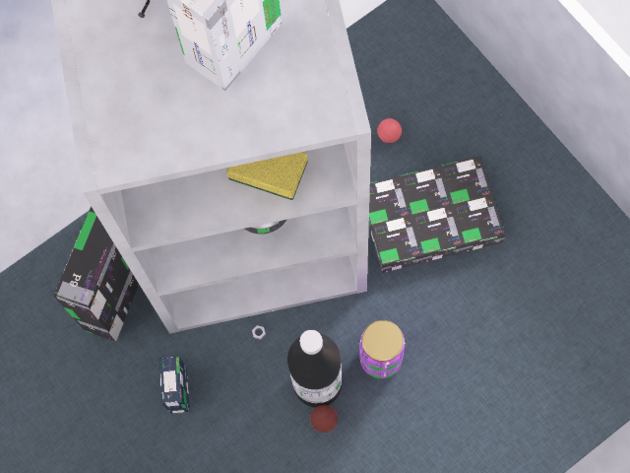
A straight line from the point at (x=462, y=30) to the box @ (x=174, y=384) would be 2.7 feet long.
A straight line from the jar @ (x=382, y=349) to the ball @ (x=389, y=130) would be 1.3 feet long.
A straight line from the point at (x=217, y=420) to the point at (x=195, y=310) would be 0.6 feet long.
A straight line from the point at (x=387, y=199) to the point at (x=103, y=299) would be 1.6 feet long.
